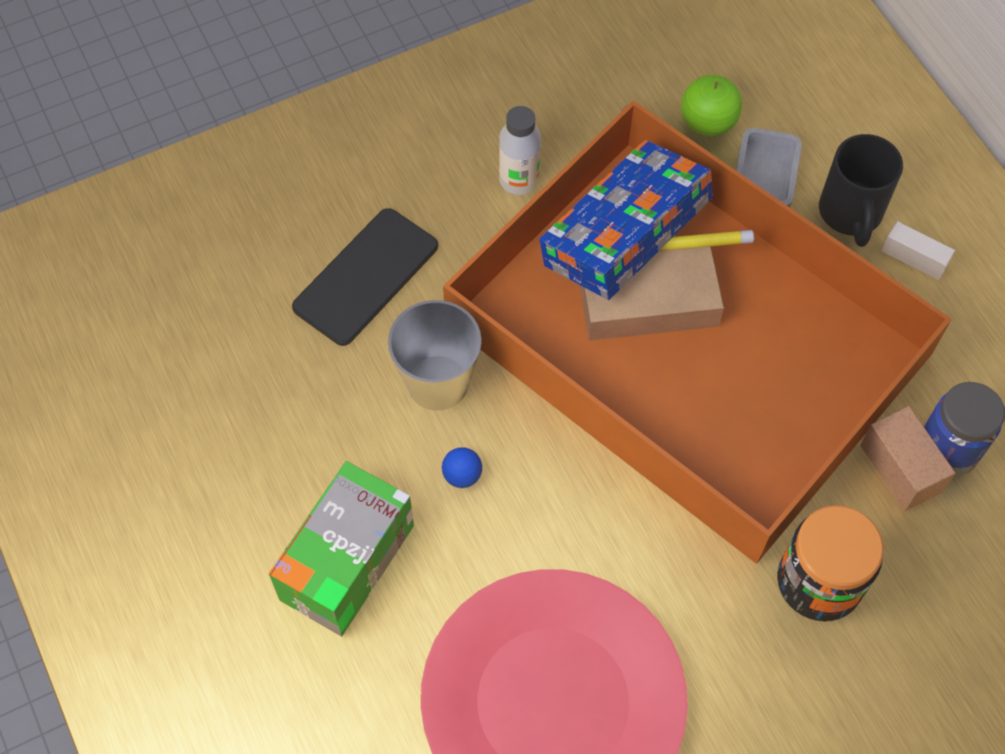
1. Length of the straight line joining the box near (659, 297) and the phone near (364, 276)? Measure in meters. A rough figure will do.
0.3 m
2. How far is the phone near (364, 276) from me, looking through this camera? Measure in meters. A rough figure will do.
1.6 m
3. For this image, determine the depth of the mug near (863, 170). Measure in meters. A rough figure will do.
1.6 m
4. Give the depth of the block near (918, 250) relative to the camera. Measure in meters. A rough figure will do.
1.6 m
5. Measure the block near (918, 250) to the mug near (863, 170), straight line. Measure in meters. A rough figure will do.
0.1 m
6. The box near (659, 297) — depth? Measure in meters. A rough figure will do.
1.5 m
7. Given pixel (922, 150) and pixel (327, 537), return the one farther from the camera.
Pixel (922, 150)
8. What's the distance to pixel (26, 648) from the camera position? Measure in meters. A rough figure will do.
2.3 m
